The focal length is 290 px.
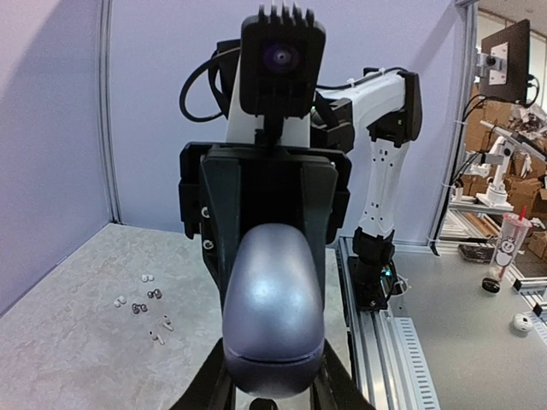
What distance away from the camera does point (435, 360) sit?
0.414 m

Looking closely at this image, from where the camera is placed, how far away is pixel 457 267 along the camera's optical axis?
2.264 ft

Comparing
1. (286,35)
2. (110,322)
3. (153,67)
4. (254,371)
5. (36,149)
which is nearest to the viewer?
(254,371)

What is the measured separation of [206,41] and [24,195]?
0.595 metres

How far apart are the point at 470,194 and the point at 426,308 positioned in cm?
91.2

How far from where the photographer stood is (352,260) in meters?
0.701

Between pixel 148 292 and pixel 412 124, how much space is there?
0.596 m

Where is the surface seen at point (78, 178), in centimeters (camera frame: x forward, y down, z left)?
(69.9, -6.5, 54.5)

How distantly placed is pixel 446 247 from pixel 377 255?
41.3 centimetres

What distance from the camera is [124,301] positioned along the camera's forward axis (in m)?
0.522

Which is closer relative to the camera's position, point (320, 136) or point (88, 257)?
point (320, 136)

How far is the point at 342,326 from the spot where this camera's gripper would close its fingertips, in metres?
0.475

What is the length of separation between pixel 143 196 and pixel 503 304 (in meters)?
1.075

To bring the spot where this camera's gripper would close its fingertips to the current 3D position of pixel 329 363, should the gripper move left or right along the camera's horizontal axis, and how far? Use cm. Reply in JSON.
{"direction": "right", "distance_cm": 1.7}

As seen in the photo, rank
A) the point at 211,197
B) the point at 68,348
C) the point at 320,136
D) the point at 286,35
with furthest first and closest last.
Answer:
the point at 68,348 → the point at 320,136 → the point at 211,197 → the point at 286,35

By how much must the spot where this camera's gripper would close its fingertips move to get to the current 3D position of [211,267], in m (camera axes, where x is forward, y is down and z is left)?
(0.060, -0.017, 0.033)

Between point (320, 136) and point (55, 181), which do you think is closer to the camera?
point (320, 136)

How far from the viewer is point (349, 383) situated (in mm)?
65

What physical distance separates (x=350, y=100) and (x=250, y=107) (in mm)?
198

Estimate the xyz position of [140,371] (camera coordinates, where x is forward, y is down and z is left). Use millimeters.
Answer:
(380, 273, 209)

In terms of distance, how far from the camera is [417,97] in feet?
1.368

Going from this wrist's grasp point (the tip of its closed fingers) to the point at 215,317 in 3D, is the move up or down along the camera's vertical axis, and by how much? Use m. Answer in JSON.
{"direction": "down", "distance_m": 0.169}

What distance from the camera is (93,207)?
783 millimetres

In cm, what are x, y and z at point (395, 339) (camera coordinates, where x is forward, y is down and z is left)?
(46.9, 25.9, -23.2)

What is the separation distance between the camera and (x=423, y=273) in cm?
66.7

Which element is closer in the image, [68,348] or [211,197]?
[211,197]

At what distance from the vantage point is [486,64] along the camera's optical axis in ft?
1.893
